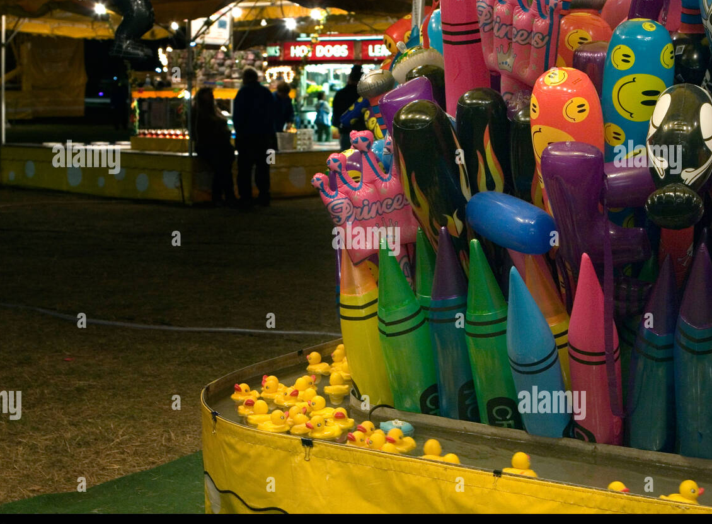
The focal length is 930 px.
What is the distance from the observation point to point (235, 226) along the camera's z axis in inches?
352

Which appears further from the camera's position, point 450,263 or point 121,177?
point 121,177

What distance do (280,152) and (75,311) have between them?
5658mm

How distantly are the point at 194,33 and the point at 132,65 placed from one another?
4938mm

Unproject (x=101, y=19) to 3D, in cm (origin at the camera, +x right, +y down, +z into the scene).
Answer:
(-349, -333, 1291)

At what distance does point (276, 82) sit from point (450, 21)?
14.8 m

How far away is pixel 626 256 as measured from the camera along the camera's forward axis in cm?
209

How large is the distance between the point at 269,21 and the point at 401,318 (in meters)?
14.1

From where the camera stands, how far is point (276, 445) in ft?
6.92

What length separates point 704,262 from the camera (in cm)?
198

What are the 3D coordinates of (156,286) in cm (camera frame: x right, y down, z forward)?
(-133, 16, 626)

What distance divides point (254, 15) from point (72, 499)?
41.8ft

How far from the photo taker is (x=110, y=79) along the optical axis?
40.0 m

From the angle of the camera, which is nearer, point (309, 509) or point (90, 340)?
point (309, 509)

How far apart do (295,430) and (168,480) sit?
95 centimetres

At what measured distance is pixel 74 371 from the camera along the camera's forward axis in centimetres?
438

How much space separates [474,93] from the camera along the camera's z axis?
88.4 inches

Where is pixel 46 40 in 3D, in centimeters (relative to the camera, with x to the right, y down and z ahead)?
(-952, -683, 2893)

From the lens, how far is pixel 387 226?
2449mm

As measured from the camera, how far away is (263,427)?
2328 millimetres

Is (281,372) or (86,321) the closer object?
(281,372)
